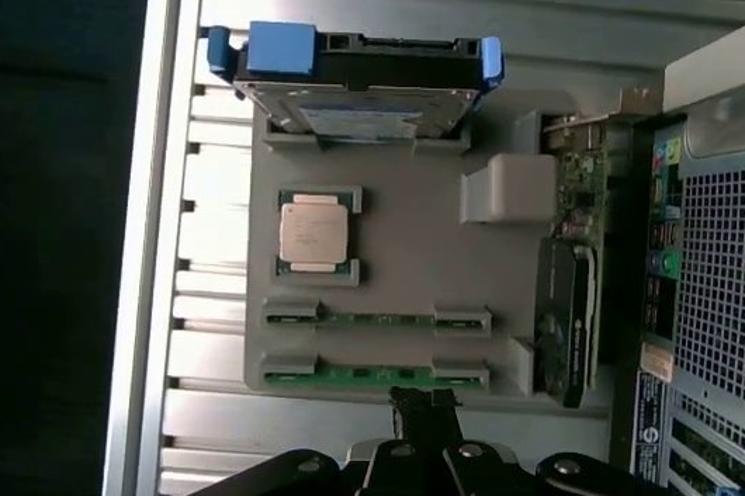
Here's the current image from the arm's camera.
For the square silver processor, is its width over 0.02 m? Yes
